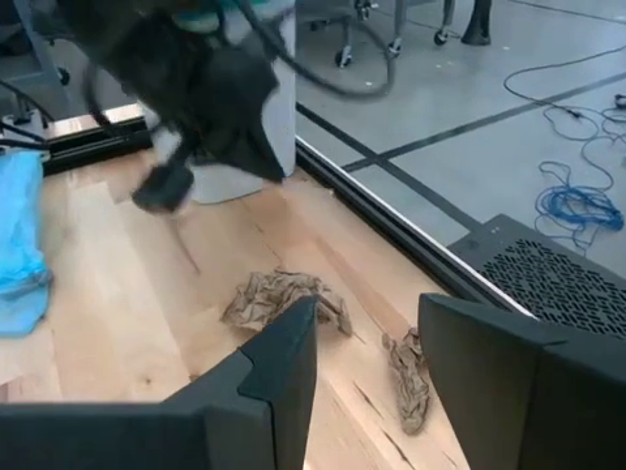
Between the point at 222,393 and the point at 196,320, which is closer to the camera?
the point at 222,393

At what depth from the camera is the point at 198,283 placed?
0.409 m

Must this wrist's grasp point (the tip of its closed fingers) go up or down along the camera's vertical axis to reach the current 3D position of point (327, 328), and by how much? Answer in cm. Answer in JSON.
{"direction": "down", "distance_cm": 6.0}

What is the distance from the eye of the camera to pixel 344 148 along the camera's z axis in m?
2.223

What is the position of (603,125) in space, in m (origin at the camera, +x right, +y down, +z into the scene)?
(1.642, -0.617, 2.316)

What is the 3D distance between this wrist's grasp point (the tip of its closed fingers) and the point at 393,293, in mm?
288

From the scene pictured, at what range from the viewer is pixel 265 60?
0.986 ft

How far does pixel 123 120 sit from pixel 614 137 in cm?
249.1

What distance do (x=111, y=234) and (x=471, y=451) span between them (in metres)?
0.476

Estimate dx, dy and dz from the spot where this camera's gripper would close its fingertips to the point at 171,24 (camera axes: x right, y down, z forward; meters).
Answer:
(-0.104, -0.153, 0.161)

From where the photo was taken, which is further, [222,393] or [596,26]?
[596,26]

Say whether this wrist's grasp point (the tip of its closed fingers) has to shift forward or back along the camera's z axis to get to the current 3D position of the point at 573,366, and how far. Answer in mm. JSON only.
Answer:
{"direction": "back", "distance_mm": 55}

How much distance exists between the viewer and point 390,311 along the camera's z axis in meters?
0.372

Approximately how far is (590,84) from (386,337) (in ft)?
10.698

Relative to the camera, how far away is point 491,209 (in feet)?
5.754

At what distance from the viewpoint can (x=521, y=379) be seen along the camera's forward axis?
0.209ft

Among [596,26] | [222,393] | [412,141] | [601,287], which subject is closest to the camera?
[222,393]

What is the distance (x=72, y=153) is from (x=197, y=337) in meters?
0.385

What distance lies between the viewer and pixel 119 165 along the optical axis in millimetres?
593

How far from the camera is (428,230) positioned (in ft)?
5.447

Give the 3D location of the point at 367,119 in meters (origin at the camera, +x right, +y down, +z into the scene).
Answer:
(0.320, -0.681, 2.485)

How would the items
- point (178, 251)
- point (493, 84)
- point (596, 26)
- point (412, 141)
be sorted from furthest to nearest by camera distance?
1. point (596, 26)
2. point (493, 84)
3. point (412, 141)
4. point (178, 251)

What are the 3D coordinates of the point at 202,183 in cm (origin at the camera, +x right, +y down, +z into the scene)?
(-12.7, -5.9, 49.2)

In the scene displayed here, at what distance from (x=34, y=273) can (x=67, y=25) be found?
24.1 cm

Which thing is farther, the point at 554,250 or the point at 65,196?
the point at 554,250

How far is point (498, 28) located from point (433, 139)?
92.26 inches

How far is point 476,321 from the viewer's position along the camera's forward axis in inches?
3.15
